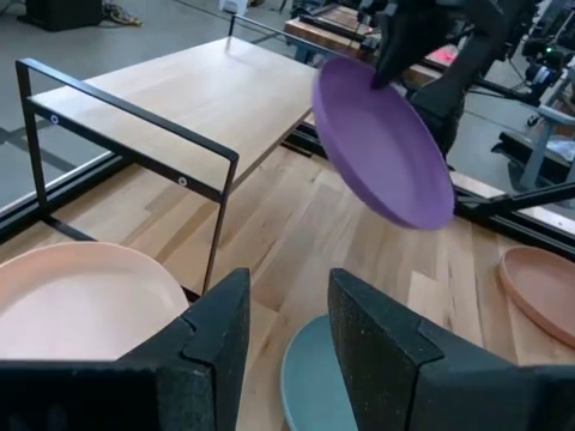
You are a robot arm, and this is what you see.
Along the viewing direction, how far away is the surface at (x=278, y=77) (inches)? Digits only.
21.3
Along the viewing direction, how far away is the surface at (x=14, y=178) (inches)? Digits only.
64.0
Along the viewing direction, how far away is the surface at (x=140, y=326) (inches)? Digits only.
13.6
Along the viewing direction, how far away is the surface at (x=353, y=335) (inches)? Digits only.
3.4
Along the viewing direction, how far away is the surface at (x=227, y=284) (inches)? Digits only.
3.6
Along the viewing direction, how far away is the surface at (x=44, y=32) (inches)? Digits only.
118.1
